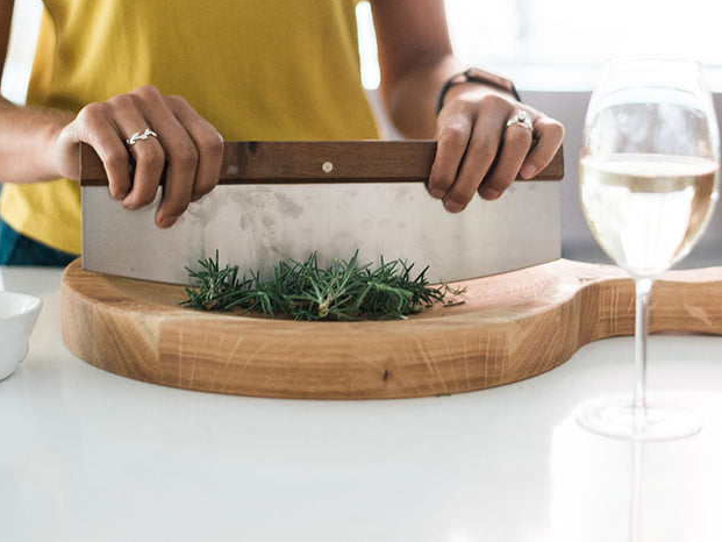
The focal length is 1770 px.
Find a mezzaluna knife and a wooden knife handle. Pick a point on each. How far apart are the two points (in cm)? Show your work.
Mezzaluna knife: pixel (323, 215), depth ≈ 118.3 cm
Wooden knife handle: pixel (321, 162), depth ≈ 117.6 cm
Difference across the image ≈ 3.6 cm
Depth difference = 118.3 - 117.6 = 0.7 cm
Distance = √(difference across the image² + depth difference²) = √(3.6² + 0.7²) = 3.7 cm
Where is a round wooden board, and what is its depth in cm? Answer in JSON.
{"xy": [395, 350], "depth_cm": 107.9}
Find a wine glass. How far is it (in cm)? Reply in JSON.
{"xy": [647, 205], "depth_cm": 99.8}
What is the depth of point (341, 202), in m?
1.183
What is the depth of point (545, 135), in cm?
120.9
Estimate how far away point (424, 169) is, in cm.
119.3
